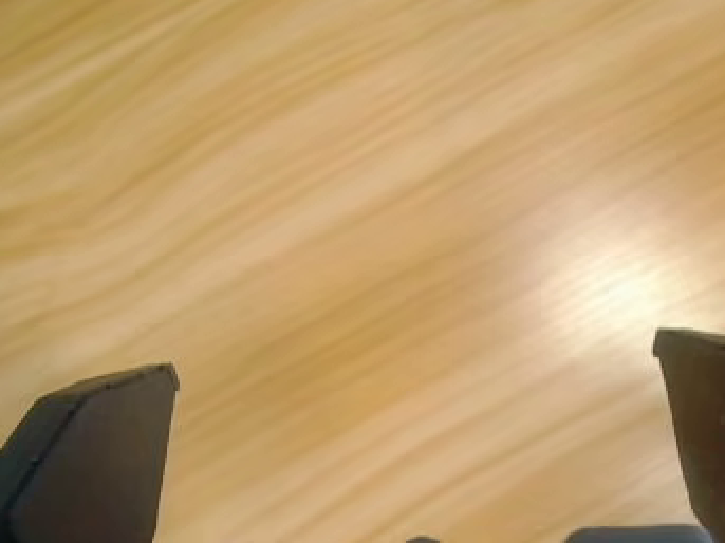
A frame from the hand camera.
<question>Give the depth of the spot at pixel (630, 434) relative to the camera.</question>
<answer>approximately 25.0 centimetres</answer>
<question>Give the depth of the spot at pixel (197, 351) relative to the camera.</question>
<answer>approximately 25.2 centimetres</answer>
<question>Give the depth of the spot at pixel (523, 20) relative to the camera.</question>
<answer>approximately 26.1 centimetres</answer>
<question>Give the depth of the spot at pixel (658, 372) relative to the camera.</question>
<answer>approximately 25.2 centimetres</answer>
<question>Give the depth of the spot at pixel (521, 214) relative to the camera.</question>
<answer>approximately 25.6 centimetres</answer>
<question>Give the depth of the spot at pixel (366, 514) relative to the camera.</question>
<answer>approximately 24.7 centimetres</answer>
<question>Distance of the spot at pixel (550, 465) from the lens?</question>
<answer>approximately 24.9 centimetres</answer>
